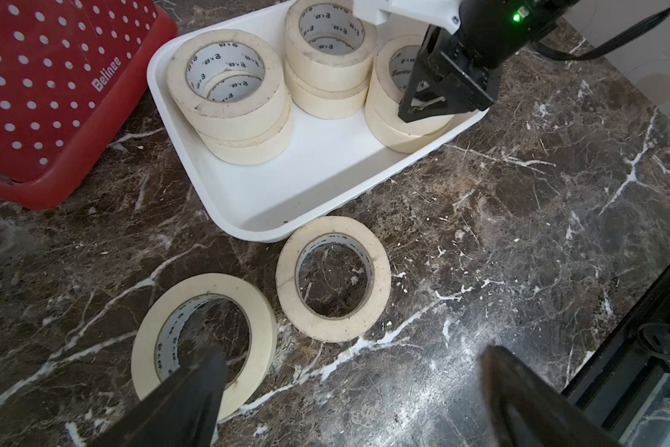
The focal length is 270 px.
Must the jaws be moved left so they line up with the art tape roll seen at (330, 229)? (Y/N)
=> Y
Must the jaws be moved left so they line up with the marble seen at (529, 229)? (Y/N)
=> N
How much reach is still needed along the approach axis to get level with the art tape roll seen at (330, 229)?
=> 181 mm along the approach axis.
